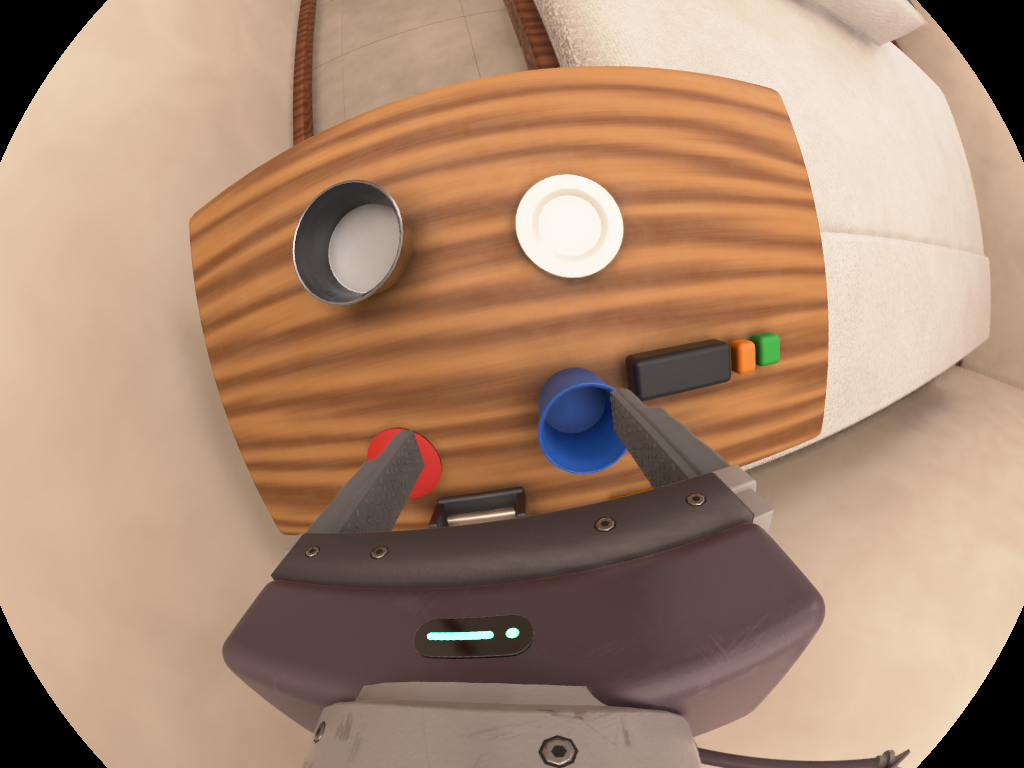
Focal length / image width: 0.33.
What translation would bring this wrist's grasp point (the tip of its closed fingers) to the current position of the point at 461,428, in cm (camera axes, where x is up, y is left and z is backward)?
(-2.8, 6.2, -22.0)

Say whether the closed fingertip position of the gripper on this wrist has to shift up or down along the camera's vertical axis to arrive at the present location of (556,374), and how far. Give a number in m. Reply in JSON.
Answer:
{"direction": "up", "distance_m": 0.037}

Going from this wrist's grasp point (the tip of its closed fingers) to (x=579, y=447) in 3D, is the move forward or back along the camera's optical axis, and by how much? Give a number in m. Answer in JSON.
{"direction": "forward", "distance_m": 0.179}

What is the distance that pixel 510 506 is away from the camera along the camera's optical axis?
419mm

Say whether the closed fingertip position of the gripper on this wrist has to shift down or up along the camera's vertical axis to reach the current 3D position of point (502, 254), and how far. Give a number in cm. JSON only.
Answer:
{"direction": "up", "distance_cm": 16.8}

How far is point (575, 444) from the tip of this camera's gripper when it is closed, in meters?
0.205

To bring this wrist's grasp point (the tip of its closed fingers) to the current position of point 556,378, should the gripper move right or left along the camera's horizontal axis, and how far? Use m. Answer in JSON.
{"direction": "right", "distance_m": 0.047}

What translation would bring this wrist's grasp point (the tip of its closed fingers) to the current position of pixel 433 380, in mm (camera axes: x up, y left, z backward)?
(30, 93, -205)

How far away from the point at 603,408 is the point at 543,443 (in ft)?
0.374

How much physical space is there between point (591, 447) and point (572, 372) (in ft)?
0.278

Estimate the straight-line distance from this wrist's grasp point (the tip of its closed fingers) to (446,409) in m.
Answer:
0.228

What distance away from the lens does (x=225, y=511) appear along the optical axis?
51.4 centimetres

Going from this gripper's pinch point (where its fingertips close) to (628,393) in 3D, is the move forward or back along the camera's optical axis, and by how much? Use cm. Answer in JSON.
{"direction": "back", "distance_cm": 1.8}

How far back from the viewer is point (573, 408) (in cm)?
39.2

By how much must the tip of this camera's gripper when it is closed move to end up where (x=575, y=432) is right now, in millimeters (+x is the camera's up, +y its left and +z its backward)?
(-33, -76, -216)

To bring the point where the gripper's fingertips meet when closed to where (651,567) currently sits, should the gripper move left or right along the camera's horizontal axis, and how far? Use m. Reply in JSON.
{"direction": "right", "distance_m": 0.023}

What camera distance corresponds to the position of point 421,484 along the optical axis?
42.0 centimetres

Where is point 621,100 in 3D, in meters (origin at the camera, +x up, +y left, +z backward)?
(0.347, -0.134, -0.293)

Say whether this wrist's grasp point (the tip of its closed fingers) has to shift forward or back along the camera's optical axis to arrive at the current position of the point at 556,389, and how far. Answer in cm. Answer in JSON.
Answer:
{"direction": "forward", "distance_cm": 14.0}
